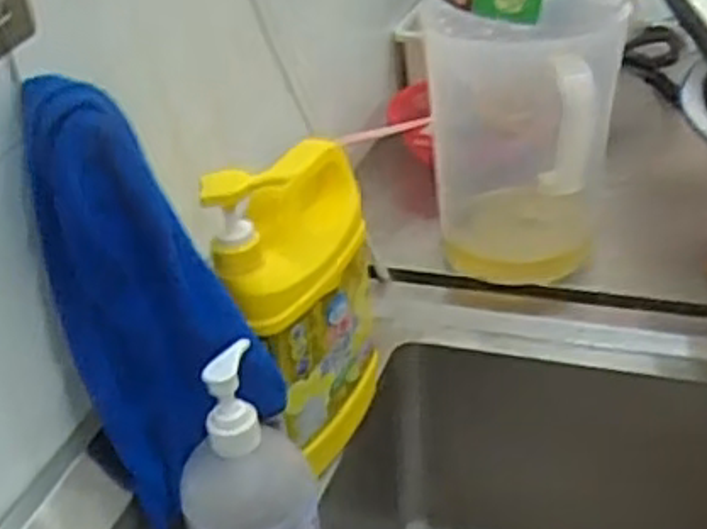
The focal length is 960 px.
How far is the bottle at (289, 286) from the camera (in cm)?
68.0
